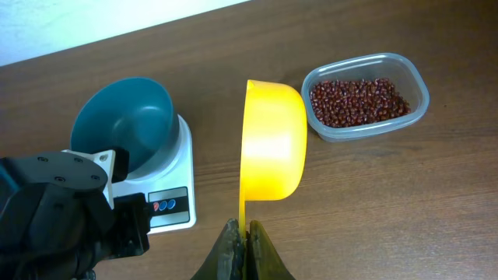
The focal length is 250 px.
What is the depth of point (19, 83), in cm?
62.8
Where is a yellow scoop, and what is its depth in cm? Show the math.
Pixel: (274, 128)
Edges: (241, 158), (303, 162)
Span in the image = √((303 - 241)² + (162 - 158)²) = 62 px
Physical span ≈ 2.6 cm
Depth = focal length · physical span / span in the image = 250 · 2.6 / 62 = 10.5 cm
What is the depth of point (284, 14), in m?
0.549
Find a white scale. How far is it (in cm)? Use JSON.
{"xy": [166, 185], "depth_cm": 40.8}
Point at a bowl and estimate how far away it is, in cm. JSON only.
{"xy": [381, 65], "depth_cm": 37.8}
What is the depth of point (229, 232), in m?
0.080
